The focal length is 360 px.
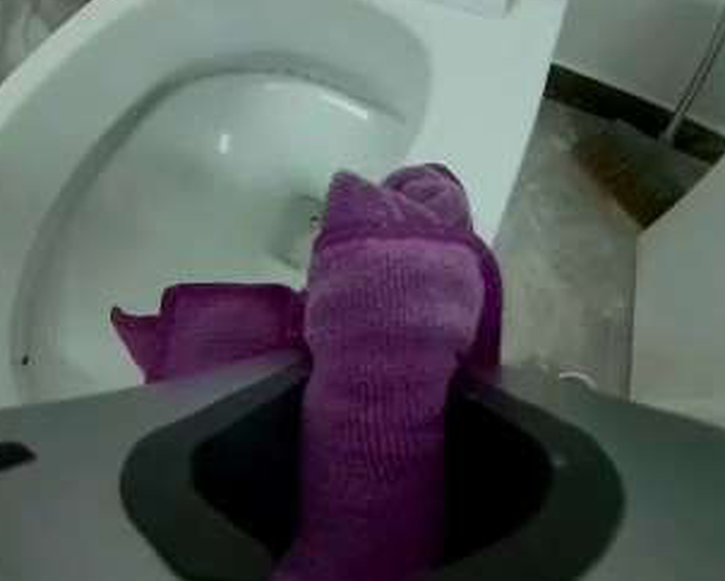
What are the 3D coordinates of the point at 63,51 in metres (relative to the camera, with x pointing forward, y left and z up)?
(0.189, 0.232, 0.160)

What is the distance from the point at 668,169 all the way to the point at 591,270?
0.265 m

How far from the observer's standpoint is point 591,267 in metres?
0.604

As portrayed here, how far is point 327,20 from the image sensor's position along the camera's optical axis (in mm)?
231

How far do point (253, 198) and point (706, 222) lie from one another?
0.615m

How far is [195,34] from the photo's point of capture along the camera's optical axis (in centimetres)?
25.4

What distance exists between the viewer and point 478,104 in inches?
6.55

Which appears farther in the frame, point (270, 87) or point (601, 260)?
point (601, 260)

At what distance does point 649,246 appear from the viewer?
55.9 cm

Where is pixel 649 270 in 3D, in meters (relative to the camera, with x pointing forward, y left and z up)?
(0.546, -0.498, 0.006)

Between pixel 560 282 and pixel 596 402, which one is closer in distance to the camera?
pixel 596 402

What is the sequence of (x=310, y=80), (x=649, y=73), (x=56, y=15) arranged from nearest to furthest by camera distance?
1. (x=310, y=80)
2. (x=649, y=73)
3. (x=56, y=15)

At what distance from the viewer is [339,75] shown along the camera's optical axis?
290mm

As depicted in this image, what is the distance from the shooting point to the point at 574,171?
0.648 metres

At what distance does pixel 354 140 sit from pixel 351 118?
0.87 inches

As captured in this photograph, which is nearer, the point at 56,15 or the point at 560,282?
the point at 560,282

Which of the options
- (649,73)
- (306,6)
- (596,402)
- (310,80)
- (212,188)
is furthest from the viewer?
(649,73)

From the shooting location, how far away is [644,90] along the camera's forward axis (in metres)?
0.556

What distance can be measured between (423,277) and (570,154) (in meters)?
0.754

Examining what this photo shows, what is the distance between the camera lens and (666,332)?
451 millimetres

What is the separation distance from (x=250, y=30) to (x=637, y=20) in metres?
0.682

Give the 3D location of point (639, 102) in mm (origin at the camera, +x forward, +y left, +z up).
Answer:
(586, -604, 363)

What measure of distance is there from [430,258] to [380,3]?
21.1cm
